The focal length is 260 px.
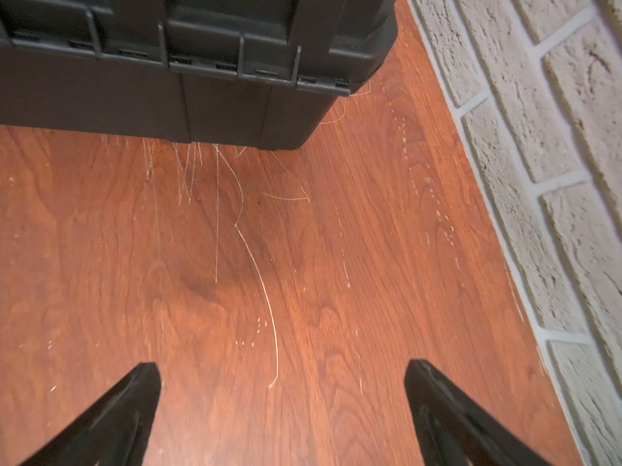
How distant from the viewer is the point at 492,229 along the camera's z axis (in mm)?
312

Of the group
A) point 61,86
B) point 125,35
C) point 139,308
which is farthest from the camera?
point 139,308

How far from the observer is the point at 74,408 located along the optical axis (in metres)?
0.149

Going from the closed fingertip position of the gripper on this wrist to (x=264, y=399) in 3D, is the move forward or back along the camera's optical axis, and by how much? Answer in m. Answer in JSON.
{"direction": "forward", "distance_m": 0.094}

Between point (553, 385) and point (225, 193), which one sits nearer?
point (225, 193)

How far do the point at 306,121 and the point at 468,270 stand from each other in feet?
0.724

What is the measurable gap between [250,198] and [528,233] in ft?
0.938

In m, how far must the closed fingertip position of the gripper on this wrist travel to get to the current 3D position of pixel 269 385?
0.114

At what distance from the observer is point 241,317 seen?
0.194m

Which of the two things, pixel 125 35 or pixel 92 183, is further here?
pixel 92 183

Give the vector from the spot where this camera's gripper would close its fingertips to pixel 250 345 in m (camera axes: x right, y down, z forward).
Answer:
(-0.038, 0.028, 0.097)

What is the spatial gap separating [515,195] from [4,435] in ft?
1.477

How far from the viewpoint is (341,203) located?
24.5 cm

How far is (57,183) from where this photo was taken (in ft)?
0.547

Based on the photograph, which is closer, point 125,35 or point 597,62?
point 125,35

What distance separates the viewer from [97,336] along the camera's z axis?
16.0cm

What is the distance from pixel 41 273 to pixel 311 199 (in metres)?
0.199

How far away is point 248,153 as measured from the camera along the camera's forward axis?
219 millimetres

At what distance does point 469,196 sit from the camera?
1.012 ft

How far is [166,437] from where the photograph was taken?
0.163m

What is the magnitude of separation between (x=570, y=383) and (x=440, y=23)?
1.383 ft

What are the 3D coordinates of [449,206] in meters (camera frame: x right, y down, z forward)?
(0.147, -0.027, 0.295)

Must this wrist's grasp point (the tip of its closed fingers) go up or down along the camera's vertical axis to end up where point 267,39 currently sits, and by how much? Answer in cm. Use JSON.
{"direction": "up", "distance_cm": 13.1}

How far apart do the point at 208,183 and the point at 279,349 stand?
0.437ft

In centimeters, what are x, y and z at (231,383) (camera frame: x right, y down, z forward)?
(-5.8, 10.0, 18.3)

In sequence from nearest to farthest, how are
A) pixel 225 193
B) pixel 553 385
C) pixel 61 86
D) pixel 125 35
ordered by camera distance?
pixel 125 35, pixel 61 86, pixel 225 193, pixel 553 385

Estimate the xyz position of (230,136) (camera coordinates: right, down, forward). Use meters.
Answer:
(-0.064, -0.070, 0.199)
